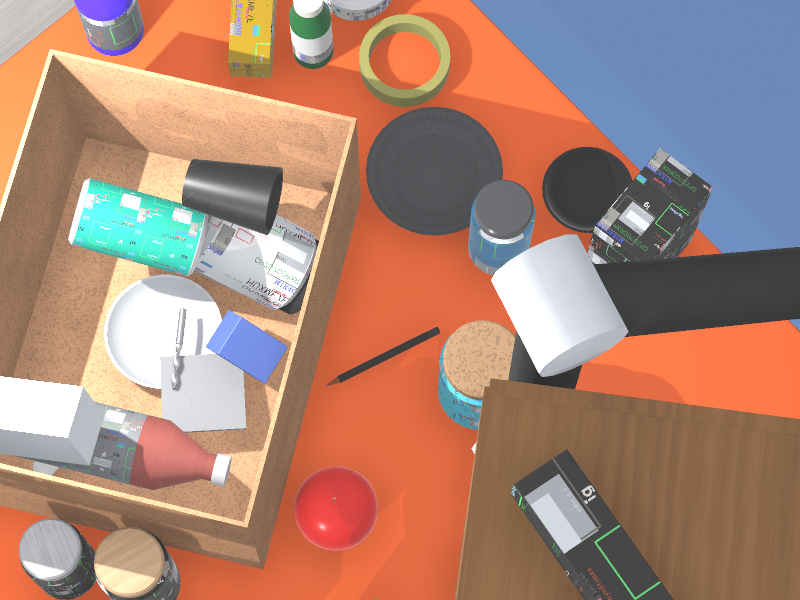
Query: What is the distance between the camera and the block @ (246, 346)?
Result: 206 cm
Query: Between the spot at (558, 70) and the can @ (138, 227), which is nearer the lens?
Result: the can @ (138, 227)
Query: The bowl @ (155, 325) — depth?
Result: 213 cm
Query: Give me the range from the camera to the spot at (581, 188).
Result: 218 cm
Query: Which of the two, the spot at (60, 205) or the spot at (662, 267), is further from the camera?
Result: the spot at (60, 205)
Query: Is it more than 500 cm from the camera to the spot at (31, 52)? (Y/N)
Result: N
